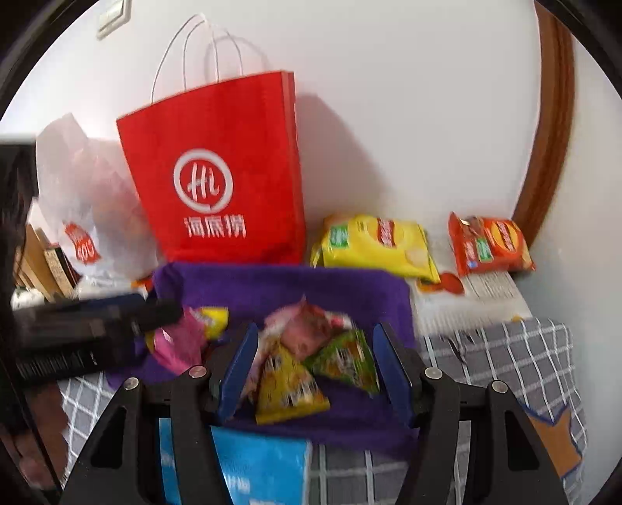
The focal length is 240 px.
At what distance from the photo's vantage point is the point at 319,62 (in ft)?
0.80

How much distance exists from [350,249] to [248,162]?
0.18 m

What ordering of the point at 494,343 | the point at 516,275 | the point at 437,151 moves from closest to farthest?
the point at 494,343 < the point at 437,151 < the point at 516,275

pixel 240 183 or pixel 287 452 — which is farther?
pixel 240 183

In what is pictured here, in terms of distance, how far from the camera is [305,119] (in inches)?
12.00

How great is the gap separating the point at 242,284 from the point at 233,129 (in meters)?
0.20

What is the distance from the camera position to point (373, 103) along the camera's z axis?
0.28 meters

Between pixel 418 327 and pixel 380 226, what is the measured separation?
0.16 meters

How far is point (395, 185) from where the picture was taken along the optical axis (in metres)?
0.37

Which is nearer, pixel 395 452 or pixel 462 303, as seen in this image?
pixel 395 452

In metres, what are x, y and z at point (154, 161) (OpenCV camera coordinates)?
(-0.201, -0.129, 0.230)

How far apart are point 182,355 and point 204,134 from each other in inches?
9.06

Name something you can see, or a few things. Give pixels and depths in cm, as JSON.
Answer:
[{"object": "yellow crisp bag", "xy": [377, 244], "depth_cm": 33.7}, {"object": "orange snack bag", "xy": [490, 244], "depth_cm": 33.5}]

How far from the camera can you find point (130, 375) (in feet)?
0.66

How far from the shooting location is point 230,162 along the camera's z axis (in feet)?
0.78

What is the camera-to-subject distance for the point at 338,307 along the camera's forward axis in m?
0.29

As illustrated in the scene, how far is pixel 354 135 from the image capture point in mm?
320

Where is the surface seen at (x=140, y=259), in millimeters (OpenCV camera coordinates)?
(-297, -8, 326)
